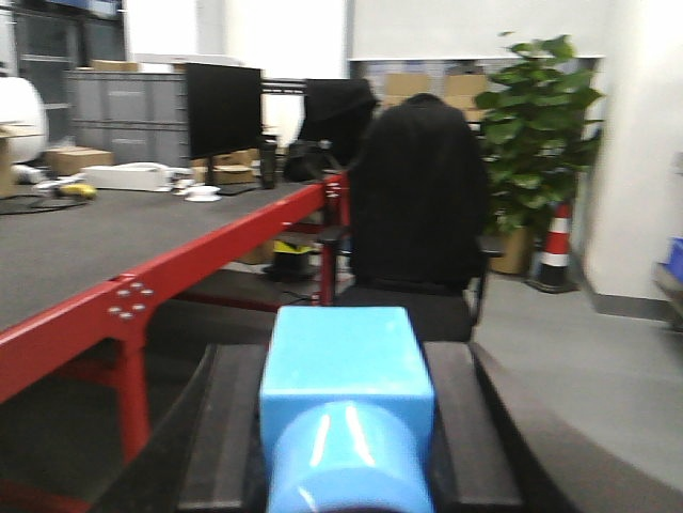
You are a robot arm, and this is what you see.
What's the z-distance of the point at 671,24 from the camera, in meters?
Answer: 3.08
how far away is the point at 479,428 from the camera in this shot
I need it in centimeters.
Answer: 9
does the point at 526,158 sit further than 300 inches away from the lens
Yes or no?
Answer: no
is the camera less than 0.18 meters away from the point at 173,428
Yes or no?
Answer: yes
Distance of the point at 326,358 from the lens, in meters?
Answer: 0.10
